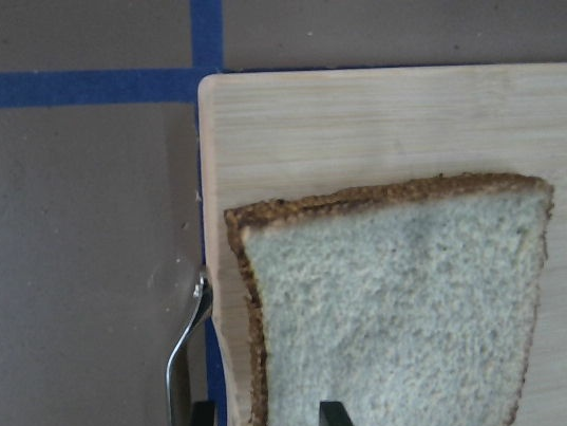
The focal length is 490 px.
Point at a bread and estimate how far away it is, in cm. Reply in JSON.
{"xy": [398, 338], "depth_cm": 16.8}
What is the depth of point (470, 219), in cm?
15.9
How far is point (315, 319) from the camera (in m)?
0.159
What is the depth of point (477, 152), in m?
0.169
